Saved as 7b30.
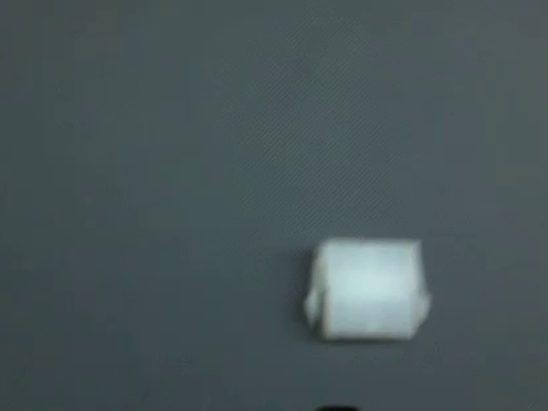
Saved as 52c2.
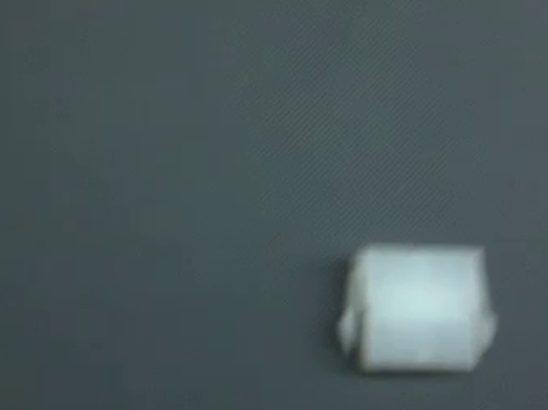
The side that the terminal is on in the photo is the right.
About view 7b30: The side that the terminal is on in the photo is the right.
